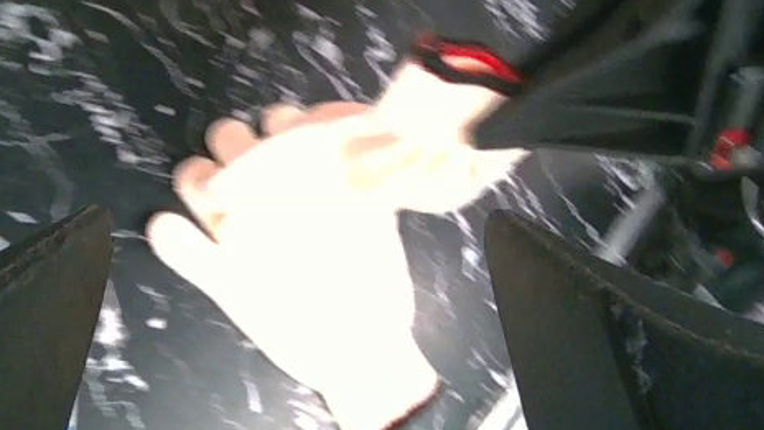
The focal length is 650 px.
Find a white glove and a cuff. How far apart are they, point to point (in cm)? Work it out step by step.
White glove: at (300, 259), depth ≈ 40.5 cm
Cuff: at (372, 396), depth ≈ 39.8 cm
Gap in the image plane ≈ 9.5 cm
Depth gap = 40.5 − 39.8 = 0.7 cm
Straight-line distance = √(gap in the image plane² + depth gap²) = √(9.5² + 0.7²) = 9.5 cm
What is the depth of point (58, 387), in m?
0.118
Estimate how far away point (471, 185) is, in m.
0.284
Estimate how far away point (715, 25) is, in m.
0.192
